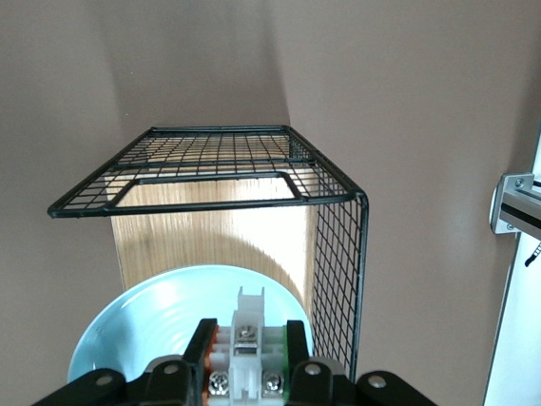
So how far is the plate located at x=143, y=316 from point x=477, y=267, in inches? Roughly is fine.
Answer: Roughly 18 in.
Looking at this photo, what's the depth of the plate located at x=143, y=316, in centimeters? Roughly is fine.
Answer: Roughly 28 cm.
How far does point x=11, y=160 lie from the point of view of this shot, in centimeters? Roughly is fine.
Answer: Roughly 40 cm.
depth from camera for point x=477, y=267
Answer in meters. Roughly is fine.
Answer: Roughly 0.51 m.
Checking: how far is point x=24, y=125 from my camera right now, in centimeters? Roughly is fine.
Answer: Roughly 39 cm.
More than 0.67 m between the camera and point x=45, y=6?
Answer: No.
